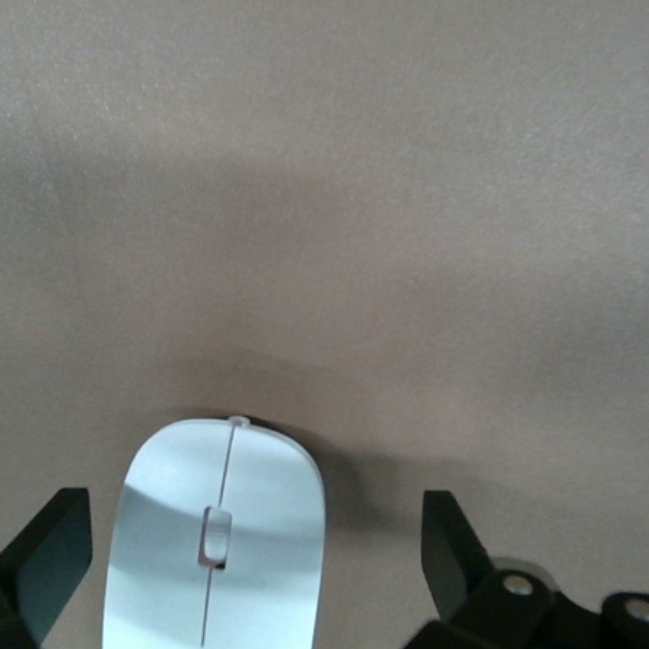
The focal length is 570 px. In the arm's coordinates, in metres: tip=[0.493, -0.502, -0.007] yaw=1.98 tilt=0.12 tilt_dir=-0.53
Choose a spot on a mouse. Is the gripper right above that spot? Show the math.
Mouse: pixel (218, 543)
Spot straight below the gripper: (256, 523)
Error right in the image ~ -0.006 m
Error up in the image ~ 0.007 m, ignoring height (the point only appears below the landing spot because of the viewpoint)
Image right, in the arm's axes = (cos(yaw), sin(yaw)) = (cos(1.98), sin(1.98)) = (-0.398, 0.917)
Image up, in the arm's axes = (-sin(yaw), cos(yaw)) = (-0.917, -0.398)
Move = error right * image right + error up * image up = -0.006 * (-0.398, 0.917) + 0.007 * (-0.917, -0.398) = (-0.004, -0.008) m
Goal = tip + move = (0.493, -0.502) + (-0.004, -0.008) = (0.489, -0.510) m
Length of the move = sqrt((-0.004)**2 + (-0.008)**2) = 0.009 m
Lined up (within 0.02 m)? 0.009 < 0.02, so yes
